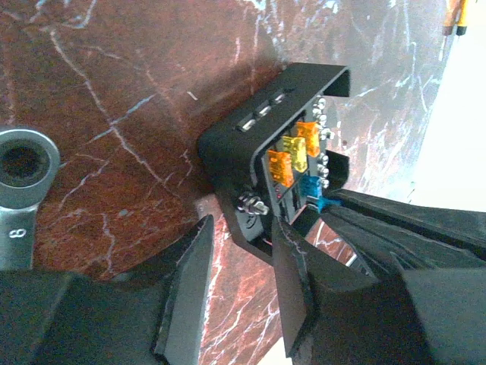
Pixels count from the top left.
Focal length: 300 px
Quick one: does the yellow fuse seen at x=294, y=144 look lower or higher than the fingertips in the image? Higher
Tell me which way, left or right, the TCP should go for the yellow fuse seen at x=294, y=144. Right
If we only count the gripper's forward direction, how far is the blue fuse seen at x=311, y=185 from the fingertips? Roughly 2.5 centimeters
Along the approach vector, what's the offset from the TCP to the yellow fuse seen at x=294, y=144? Roughly 2.3 centimeters
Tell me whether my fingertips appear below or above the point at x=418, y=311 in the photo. Above
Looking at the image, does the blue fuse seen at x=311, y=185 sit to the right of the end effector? Yes
